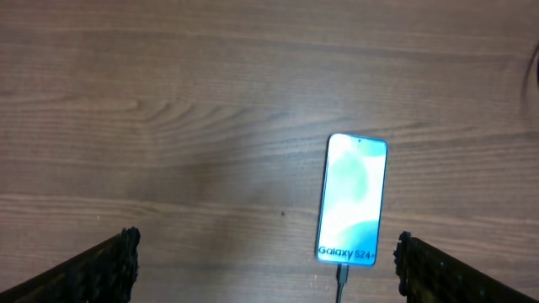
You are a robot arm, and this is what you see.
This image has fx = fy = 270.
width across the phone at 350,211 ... 73mm
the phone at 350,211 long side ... 157mm
